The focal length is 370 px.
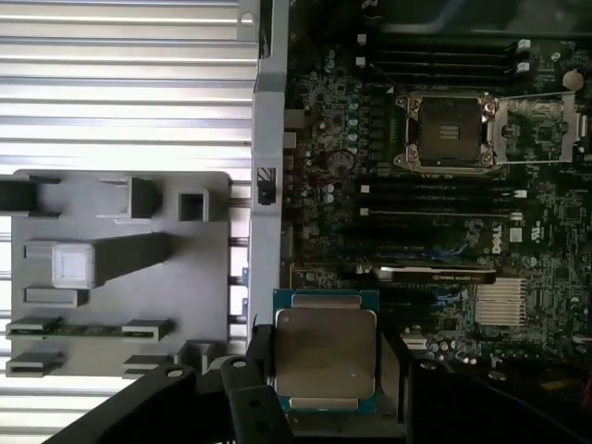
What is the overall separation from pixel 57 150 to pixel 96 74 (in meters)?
0.09

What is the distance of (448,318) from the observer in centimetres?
34.9

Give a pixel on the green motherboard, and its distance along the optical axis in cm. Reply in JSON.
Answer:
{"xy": [388, 204], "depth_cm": 34.1}

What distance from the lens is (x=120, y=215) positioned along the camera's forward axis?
1.119 ft

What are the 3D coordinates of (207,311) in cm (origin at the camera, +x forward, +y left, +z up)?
(36.7, 9.0, -8.5)

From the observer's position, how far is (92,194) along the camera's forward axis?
1.189 feet

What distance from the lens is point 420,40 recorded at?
13.45 inches

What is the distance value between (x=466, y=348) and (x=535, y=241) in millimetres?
122

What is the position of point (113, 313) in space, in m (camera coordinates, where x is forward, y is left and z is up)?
(0.366, 0.185, -0.087)

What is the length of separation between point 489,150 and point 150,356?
385 mm

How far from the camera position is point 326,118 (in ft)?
1.13

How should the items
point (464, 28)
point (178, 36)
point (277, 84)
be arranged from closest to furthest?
1. point (277, 84)
2. point (464, 28)
3. point (178, 36)

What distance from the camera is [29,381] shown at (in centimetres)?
37.7

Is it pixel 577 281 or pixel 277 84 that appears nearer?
pixel 277 84

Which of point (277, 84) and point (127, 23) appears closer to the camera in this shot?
point (277, 84)

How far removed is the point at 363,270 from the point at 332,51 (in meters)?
0.20

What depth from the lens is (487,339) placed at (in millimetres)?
349

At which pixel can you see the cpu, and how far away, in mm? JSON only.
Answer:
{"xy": [324, 350], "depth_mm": 155}

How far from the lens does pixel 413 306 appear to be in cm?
34.8
